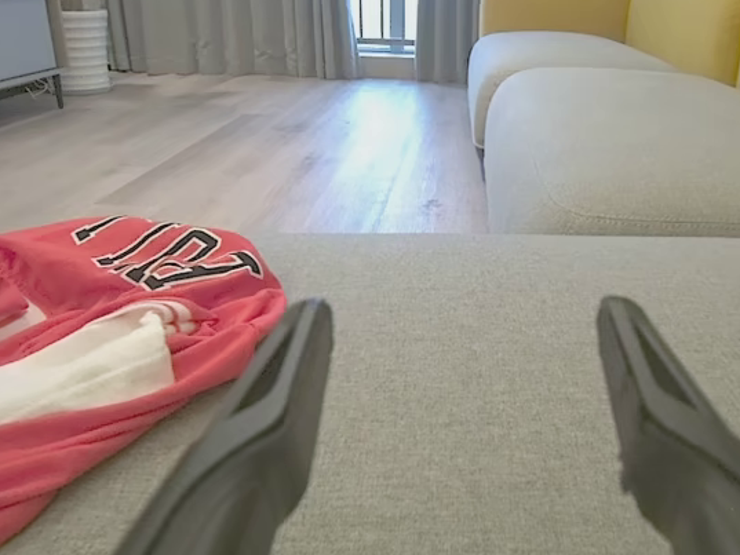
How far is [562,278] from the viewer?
416 mm

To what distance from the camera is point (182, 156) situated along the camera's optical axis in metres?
2.263

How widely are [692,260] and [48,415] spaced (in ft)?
1.265

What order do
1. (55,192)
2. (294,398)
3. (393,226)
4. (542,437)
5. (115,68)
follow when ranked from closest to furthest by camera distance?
(294,398) → (542,437) → (393,226) → (55,192) → (115,68)

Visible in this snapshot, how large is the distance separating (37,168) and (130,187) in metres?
0.389

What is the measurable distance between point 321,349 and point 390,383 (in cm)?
22.6

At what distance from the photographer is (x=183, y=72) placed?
3954 millimetres

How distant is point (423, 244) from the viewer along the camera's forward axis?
49.7 cm

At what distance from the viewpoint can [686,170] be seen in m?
0.734

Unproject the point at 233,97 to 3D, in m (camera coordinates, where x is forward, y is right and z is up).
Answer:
(3.235, -0.626, 0.846)

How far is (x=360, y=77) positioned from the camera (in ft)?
12.646

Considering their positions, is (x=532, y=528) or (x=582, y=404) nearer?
(x=532, y=528)

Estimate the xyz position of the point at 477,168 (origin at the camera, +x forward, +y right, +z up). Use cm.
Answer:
(211.4, 34.4, 34.7)

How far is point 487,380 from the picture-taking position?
0.314 meters

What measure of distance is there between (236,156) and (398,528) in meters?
2.126

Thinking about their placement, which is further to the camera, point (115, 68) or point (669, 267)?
point (115, 68)

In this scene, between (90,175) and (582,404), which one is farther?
(90,175)

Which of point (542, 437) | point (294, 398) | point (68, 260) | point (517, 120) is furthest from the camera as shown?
point (517, 120)

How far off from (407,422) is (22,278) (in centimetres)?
26.4

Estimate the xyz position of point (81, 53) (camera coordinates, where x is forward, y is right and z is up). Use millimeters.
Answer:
(3204, -1295, 1023)

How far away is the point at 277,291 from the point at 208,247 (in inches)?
2.12

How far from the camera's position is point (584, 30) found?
271.9cm

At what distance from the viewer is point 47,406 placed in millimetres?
279
